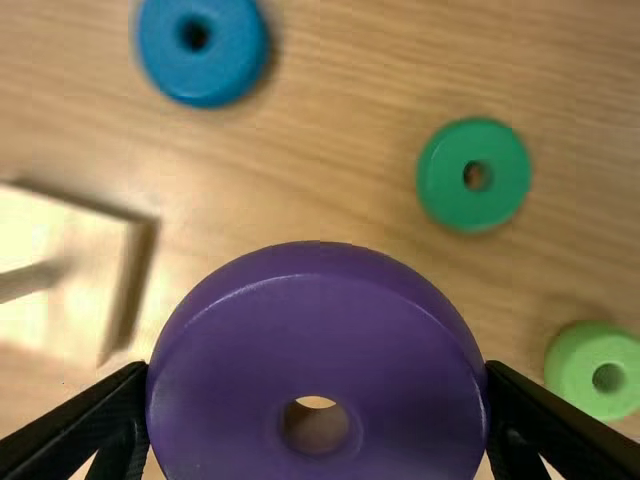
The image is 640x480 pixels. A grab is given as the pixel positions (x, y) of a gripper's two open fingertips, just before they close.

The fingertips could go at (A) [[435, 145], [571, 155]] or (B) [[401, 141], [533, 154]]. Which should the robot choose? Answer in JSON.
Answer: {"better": "B", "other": "finger_hits_object"}

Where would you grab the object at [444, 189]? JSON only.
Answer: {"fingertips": [[459, 102], [469, 248]]}

